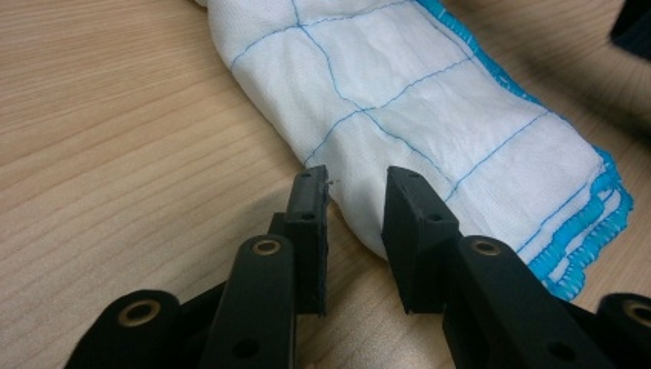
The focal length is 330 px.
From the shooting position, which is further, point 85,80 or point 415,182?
point 85,80

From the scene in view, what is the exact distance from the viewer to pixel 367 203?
3.98 inches

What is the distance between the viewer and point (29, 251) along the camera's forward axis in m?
0.09

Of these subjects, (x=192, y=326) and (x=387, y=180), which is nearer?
(x=192, y=326)

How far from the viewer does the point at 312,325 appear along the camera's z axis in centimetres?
10.0

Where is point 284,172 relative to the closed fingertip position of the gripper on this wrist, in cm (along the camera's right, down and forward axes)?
(-2.5, -1.2, 0.9)

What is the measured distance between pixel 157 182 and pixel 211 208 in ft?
0.07

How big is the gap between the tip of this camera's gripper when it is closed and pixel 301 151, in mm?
26

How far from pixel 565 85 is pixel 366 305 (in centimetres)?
19.1

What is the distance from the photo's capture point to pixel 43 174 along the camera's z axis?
0.339 feet

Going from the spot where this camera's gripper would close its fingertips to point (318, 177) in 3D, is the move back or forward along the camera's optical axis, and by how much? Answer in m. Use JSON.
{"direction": "back", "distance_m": 0.021}

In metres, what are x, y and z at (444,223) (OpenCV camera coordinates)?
(0.026, 0.008, 0.072)

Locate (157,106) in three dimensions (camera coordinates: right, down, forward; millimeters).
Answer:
(-63, -29, 125)

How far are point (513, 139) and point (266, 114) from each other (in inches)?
4.27

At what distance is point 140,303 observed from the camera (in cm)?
5.8

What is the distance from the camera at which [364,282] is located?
0.11 m

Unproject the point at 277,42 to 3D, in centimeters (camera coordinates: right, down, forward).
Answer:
(-2.0, -6.0, 14.0)

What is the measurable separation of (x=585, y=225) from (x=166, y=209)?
16.9cm

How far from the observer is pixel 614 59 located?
234mm

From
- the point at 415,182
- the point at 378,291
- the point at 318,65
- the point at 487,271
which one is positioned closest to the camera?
the point at 487,271

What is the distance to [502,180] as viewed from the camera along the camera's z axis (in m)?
0.14

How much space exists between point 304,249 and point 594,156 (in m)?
0.15

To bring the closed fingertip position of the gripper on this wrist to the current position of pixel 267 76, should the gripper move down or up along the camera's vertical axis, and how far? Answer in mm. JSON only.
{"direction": "up", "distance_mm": 51}

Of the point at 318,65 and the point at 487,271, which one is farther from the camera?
the point at 318,65

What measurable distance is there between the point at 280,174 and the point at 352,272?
0.04 meters

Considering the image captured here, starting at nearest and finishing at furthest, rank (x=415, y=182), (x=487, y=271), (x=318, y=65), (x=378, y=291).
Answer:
(x=487, y=271) < (x=415, y=182) < (x=378, y=291) < (x=318, y=65)

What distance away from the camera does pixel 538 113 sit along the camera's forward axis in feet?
0.51
